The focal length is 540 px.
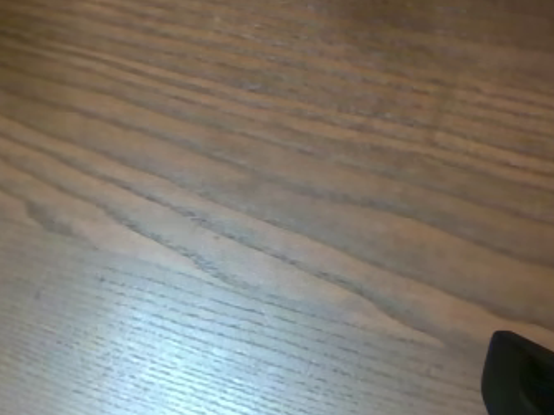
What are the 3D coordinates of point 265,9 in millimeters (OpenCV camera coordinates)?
(-6, -87, 235)

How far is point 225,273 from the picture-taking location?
0.255m

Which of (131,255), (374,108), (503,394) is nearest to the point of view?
(503,394)

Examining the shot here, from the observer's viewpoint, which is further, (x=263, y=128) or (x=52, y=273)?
(x=52, y=273)

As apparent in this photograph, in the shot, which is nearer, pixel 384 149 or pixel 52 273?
pixel 384 149

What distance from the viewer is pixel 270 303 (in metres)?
0.255

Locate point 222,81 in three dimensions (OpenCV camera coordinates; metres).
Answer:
(-0.025, -0.057, 0.242)

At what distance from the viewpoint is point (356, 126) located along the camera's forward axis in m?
0.239

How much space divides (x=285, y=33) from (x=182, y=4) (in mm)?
49

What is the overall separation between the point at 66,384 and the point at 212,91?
172mm

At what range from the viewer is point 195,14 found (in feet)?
0.783

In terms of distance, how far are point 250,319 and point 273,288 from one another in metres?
0.019

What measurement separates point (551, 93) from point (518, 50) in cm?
2.1

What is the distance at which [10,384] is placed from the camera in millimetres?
280

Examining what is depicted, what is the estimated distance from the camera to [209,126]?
0.246 meters

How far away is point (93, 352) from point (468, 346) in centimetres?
18.0

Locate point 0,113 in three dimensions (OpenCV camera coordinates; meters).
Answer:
(-0.141, -0.048, 0.256)

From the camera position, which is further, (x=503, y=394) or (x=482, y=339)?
(x=482, y=339)

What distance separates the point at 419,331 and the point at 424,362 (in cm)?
1.5

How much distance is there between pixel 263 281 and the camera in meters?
0.254

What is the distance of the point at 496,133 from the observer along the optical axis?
233 mm

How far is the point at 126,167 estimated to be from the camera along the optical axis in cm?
25.3

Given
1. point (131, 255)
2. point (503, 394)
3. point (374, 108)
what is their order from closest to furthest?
1. point (503, 394)
2. point (374, 108)
3. point (131, 255)
